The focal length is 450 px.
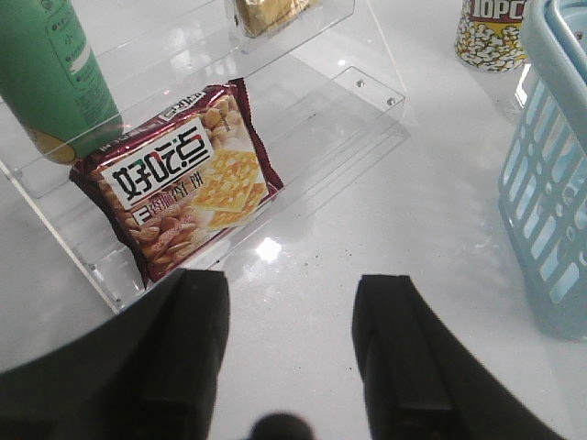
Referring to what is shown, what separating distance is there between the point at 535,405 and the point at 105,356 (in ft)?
1.133

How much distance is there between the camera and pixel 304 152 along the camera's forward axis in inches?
18.83

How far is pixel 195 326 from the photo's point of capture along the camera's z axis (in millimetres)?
92

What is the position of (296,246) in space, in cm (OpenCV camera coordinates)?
(0.2, 4.2, 40.9)

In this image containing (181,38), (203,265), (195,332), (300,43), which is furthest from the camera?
(181,38)

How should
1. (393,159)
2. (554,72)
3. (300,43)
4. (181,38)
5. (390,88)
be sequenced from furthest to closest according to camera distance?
1. (181,38)
2. (390,88)
3. (393,159)
4. (300,43)
5. (554,72)

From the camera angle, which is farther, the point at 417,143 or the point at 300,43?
the point at 417,143

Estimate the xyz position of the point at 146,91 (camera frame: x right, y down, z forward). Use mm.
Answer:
(-176, -129, 539)

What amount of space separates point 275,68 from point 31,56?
0.334 meters

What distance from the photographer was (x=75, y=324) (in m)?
0.372

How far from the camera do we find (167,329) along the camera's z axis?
9.1 centimetres

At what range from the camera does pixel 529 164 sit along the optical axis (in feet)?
1.162

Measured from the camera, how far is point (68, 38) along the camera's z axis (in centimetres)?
27.9

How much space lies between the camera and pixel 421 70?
55.4 cm

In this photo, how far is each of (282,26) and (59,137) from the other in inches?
8.44

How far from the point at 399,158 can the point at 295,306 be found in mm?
196

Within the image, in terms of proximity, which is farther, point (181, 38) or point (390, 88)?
point (181, 38)

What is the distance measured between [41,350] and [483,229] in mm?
389

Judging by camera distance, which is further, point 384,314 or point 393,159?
point 393,159

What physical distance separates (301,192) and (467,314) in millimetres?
184

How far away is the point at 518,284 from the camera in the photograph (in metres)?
0.381

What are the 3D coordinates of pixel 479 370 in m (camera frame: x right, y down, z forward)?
(0.033, 0.030, 0.080)

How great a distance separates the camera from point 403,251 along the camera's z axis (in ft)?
1.322
